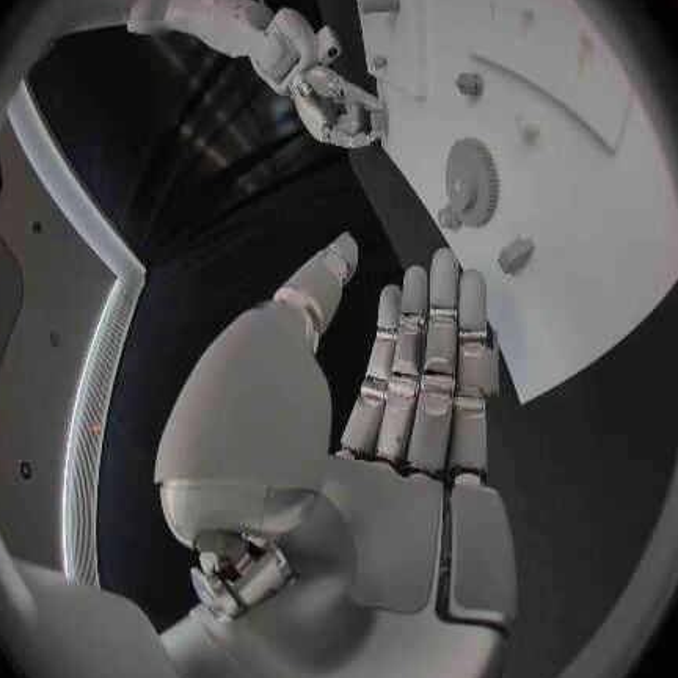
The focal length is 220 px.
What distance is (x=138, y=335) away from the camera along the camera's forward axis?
0.98 m

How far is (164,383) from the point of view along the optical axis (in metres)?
0.83

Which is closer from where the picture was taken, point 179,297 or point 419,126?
point 419,126

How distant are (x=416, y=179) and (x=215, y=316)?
990 mm

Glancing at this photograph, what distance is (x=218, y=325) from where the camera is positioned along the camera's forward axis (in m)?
0.90

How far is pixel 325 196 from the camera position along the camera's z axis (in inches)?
46.46

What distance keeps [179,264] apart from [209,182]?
18.99 inches

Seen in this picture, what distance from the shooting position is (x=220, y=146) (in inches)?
38.48

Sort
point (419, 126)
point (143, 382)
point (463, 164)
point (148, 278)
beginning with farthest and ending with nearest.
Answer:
1. point (148, 278)
2. point (143, 382)
3. point (419, 126)
4. point (463, 164)

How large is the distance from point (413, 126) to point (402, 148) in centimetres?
4.7

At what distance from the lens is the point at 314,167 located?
1.36 m

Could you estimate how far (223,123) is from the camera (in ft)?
2.94

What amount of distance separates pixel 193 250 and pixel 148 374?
726 millimetres

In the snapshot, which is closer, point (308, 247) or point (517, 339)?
point (517, 339)

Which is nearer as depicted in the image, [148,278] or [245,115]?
[245,115]

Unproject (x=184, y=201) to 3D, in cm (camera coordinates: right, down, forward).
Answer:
(-101.3, -72.2, 107.0)

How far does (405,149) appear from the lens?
0.24 m

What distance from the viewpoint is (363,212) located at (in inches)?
41.69

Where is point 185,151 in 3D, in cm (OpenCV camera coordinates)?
(-90.4, -89.2, 87.9)

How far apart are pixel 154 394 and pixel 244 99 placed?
136.9 centimetres

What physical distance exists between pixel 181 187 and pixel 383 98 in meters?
1.40

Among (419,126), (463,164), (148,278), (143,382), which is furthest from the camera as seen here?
(148,278)

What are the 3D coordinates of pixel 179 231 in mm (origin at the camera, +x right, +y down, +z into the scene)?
(-1117, -603, 1178)
